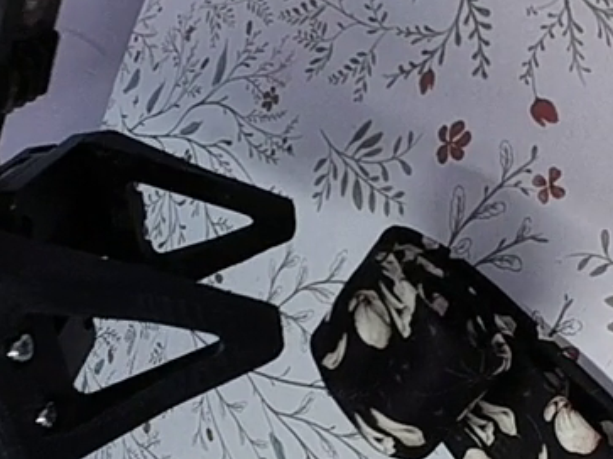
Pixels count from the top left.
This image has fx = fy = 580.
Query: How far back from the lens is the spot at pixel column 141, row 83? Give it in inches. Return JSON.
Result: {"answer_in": 18.2}
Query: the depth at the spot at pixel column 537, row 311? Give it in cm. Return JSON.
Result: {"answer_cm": 17.6}
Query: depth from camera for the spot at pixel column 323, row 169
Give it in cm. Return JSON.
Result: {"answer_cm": 26.7}
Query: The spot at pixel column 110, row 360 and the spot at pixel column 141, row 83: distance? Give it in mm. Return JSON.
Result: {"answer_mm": 229}
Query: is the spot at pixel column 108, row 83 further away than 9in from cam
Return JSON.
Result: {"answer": true}
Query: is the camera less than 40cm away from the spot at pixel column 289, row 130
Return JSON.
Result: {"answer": true}
